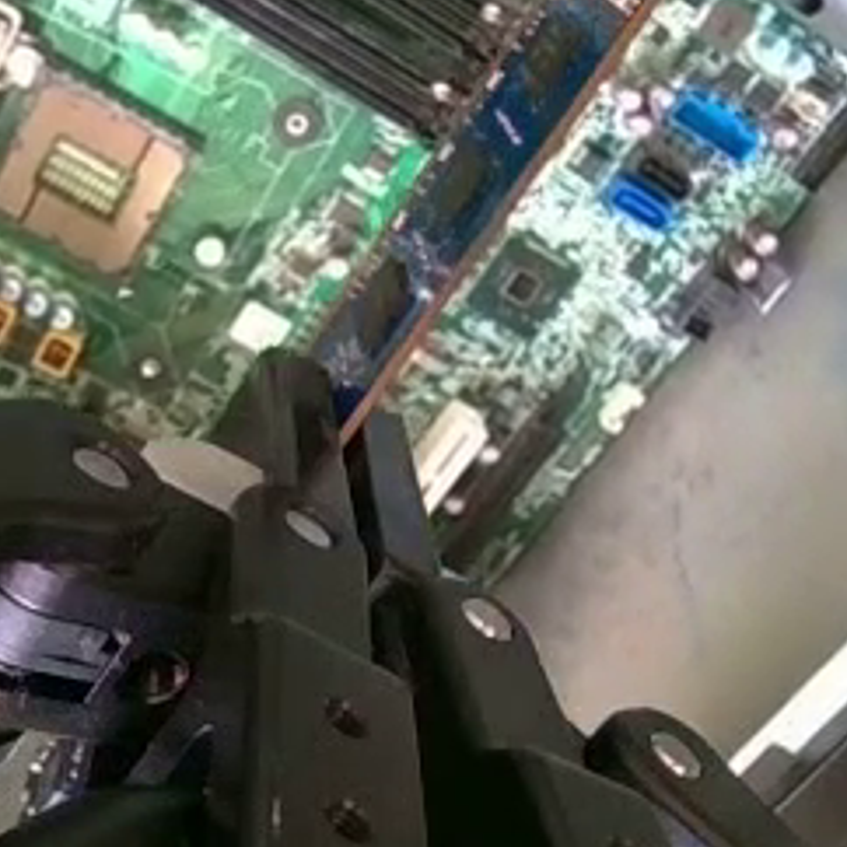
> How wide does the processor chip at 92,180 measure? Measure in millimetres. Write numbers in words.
thirty-nine millimetres
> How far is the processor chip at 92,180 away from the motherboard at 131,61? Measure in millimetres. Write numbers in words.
thirty-one millimetres
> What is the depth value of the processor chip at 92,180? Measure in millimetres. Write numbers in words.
three hundred forty-one millimetres
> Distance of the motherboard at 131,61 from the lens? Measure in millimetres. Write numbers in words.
three hundred twenty-seven millimetres
